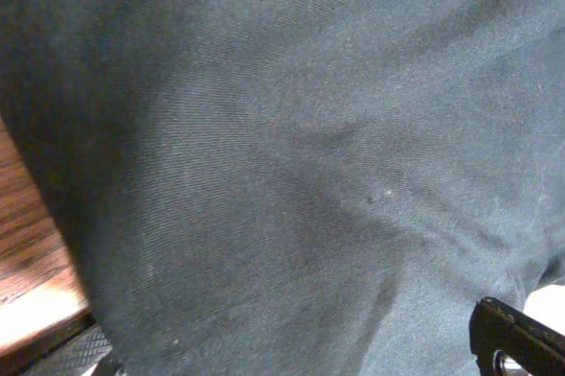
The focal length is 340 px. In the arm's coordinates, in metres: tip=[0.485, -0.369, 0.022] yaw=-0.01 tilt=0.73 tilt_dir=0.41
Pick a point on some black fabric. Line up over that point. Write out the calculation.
Black fabric: pixel (315, 161)
Going straight down, the gripper lands at: (265, 279)
Offset right in the picture: about 0.022 m
Offset up in the picture: about 0.038 m
Picture right, in the arm's axes = (cos(yaw), sin(yaw)) = (cos(-0.01), sin(-0.01)) = (1.000, -0.010)
Picture up, in the arm's axes = (-sin(yaw), cos(yaw)) = (0.010, 1.000)
Move = offset right * picture right + offset up * picture up = 0.022 * (1.000, -0.010) + 0.038 * (0.010, 1.000) = (0.022, 0.038) m
Target = tip + move = (0.485, -0.369) + (0.022, 0.038) = (0.507, -0.331) m
Length of the move = sqrt(0.022^2 + 0.038^2) = 0.044 m
Lined up already (within 0.02 m)? 0.044 >= 0.02, so no
